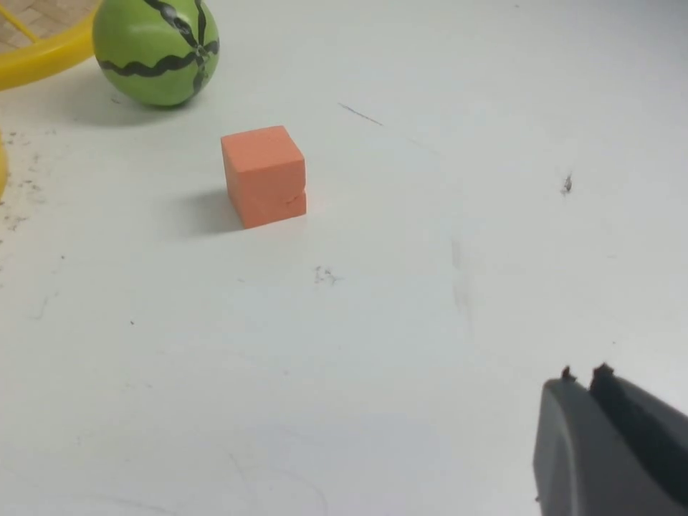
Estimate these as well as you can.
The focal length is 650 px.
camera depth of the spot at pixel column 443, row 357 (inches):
10
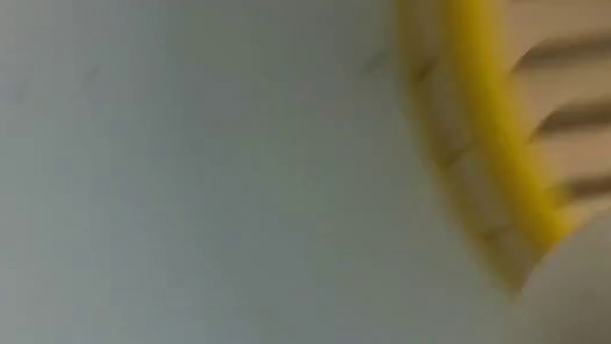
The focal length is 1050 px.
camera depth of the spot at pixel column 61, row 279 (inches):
9
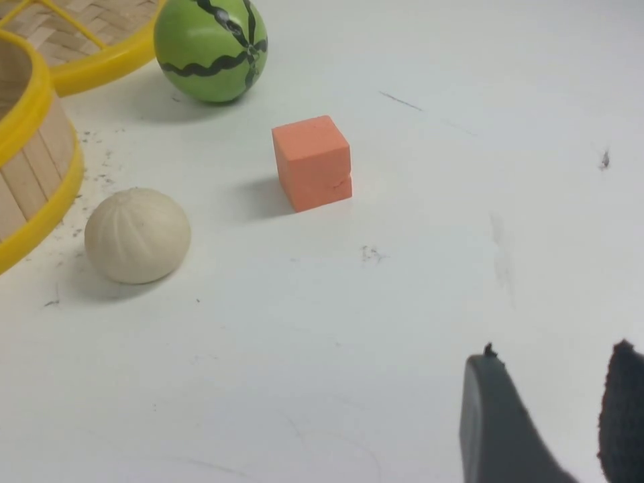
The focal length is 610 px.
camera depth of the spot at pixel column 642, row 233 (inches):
12
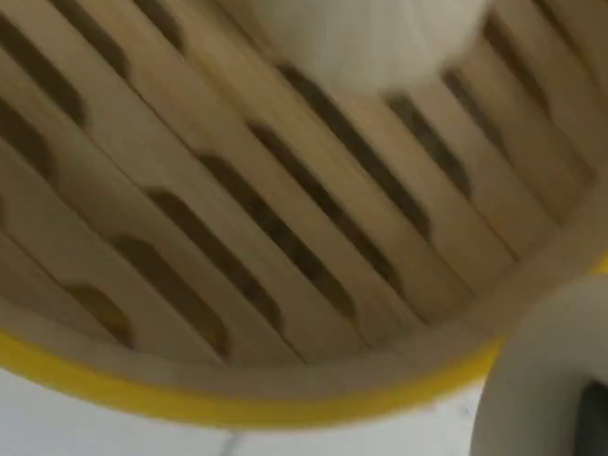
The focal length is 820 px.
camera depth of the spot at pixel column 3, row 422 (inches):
8
